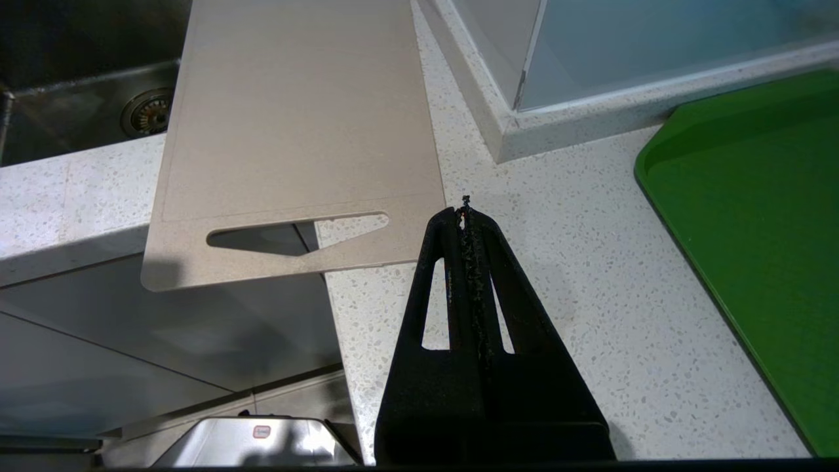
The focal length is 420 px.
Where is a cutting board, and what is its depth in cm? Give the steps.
Position in the image: (294, 118)
Edges: (165, 145), (435, 145)
Apparent size = 435 - 165 = 270 px
Physical size ≈ 24.6 cm
Distance = focal length · physical size / apparent size = 420 · 24.6 / 270 = 38.3 cm
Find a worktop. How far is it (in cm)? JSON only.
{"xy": [558, 275], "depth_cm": 32.9}
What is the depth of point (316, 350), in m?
0.84
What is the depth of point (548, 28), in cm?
27.8
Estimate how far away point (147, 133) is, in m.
0.68
